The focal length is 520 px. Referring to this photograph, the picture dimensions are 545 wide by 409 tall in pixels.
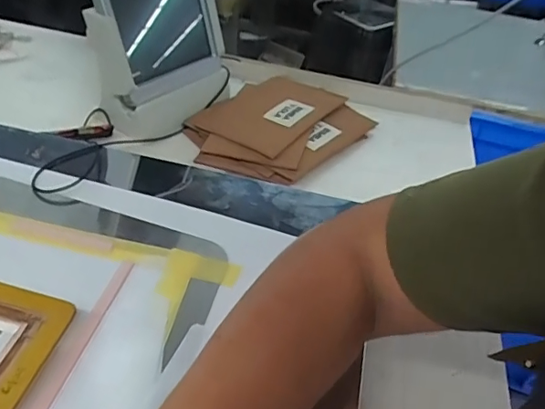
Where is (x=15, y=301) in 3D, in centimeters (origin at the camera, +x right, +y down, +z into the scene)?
(-18.0, 6.8, 36.3)

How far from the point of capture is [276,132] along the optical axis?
24.16 inches

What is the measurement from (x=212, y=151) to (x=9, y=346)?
30.4cm

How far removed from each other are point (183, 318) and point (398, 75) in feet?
2.56

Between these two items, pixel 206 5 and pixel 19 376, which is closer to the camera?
pixel 19 376

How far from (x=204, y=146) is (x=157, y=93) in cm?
7.9

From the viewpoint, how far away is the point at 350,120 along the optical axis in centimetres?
66.8

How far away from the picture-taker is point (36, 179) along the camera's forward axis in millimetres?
488

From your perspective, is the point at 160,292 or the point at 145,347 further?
the point at 160,292

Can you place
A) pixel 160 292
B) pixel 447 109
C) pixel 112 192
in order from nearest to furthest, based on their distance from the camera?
pixel 160 292, pixel 112 192, pixel 447 109

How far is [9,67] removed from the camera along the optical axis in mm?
710

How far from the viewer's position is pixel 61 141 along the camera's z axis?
53.9 cm

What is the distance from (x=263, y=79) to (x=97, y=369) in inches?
19.49

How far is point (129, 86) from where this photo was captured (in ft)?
1.81

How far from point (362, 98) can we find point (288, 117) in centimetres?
13.9

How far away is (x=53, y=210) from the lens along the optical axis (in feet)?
1.54

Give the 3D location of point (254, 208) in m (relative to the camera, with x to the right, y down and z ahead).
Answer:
(-0.017, 0.004, 0.487)

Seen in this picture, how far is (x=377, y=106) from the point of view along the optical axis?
706mm

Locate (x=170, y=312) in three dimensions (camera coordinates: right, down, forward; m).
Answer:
(-0.077, 0.081, 0.389)

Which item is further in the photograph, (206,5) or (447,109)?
(447,109)

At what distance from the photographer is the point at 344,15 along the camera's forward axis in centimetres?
214.7

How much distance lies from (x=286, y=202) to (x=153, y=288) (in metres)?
0.16

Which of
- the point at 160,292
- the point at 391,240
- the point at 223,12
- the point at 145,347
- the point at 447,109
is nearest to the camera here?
the point at 391,240
